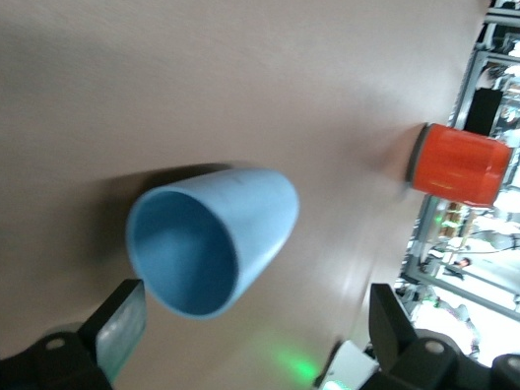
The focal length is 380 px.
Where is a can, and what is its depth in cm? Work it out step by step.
Location: (459, 165)
Edge pixels: (447, 199), (469, 132)
Size in pixels = √((469 - 447)² + (199 - 132)²) = 71 px
Real size ≈ 17.1 cm
Depth = focal length × real size / size in pixels = 380 × 17.1 / 71 = 91.5 cm
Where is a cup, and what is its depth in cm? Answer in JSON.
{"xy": [211, 239], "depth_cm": 26.3}
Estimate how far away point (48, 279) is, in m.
0.19
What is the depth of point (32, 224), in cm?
17.6
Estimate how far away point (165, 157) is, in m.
0.24
